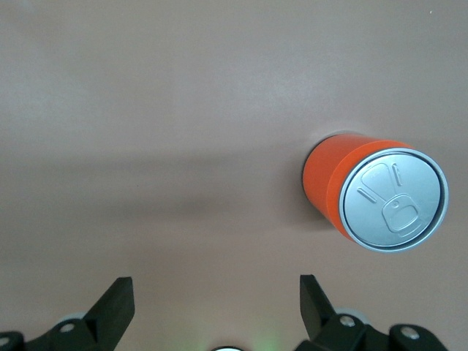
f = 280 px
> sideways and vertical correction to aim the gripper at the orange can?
231 mm right, 9 mm up
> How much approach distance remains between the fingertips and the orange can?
Around 258 mm
